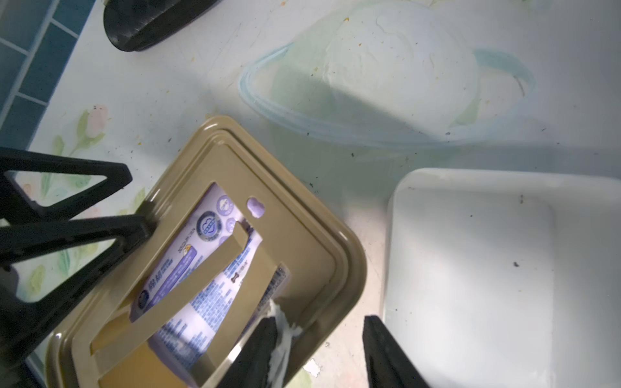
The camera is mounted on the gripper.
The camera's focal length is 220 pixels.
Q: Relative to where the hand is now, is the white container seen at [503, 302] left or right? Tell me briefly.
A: right
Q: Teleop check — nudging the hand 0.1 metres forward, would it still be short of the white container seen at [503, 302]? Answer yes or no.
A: No.
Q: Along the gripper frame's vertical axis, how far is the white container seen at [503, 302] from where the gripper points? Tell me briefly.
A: It's 0.054 metres down in the gripper's frame.
